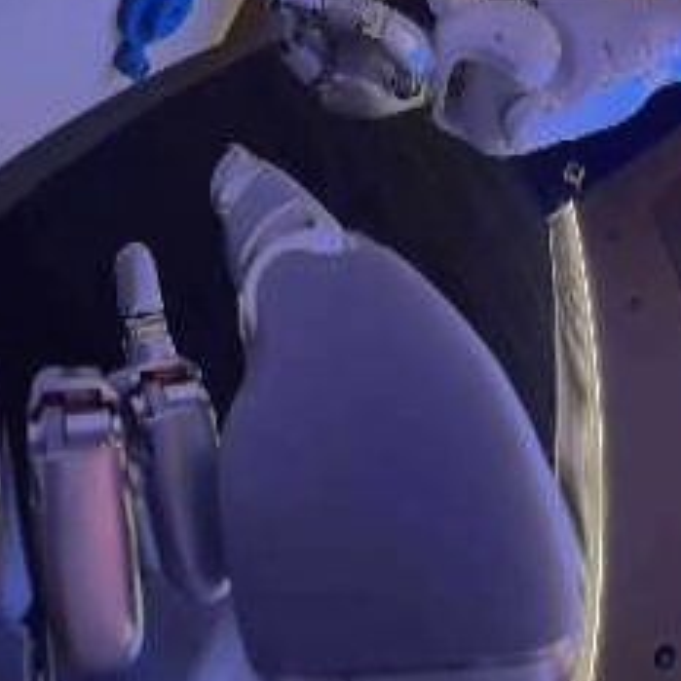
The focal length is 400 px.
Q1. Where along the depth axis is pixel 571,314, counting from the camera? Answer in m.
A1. 1.99

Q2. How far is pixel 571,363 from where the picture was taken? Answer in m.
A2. 1.83

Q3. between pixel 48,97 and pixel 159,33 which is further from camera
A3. pixel 159,33

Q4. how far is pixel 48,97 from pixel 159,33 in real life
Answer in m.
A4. 0.08

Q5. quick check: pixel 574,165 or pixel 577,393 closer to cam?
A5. pixel 577,393

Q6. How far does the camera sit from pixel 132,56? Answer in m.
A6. 0.21

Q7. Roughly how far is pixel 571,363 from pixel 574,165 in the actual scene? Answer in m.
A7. 1.16

